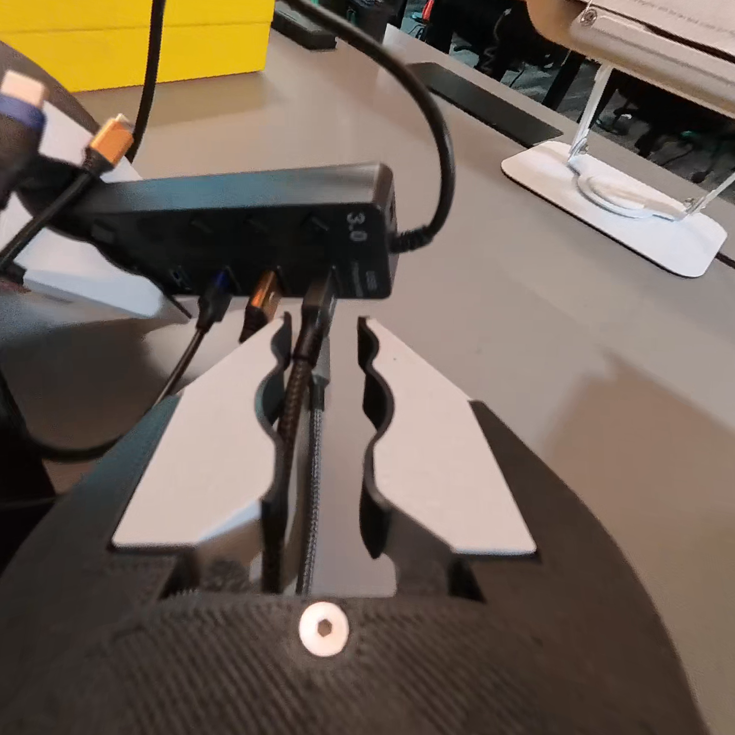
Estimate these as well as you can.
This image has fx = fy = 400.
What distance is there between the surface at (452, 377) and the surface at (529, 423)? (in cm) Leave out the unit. 5.2
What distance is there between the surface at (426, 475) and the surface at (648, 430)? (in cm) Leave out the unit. 26.0
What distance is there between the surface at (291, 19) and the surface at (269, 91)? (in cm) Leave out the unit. 22.7
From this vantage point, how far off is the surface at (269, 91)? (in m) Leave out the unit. 0.445
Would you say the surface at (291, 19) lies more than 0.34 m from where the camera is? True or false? true
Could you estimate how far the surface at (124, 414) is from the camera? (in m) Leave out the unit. 0.188
